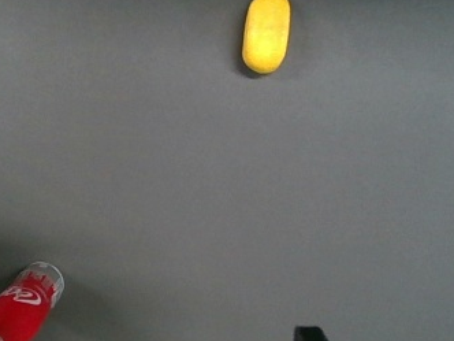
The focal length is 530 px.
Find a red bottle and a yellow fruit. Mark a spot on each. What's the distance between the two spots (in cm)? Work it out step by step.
Red bottle: pixel (21, 315), depth ≈ 49.4 cm
Yellow fruit: pixel (265, 32), depth ≈ 53.9 cm
Offset across the image ≈ 36.5 cm
Depth offset = 53.9 − 49.4 = 4.5 cm
Distance = √(offset across the image² + depth offset²) = √(36.5² + 4.5²) = 36.8 cm
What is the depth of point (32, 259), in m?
0.617
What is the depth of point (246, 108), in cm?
59.7
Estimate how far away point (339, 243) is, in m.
0.611
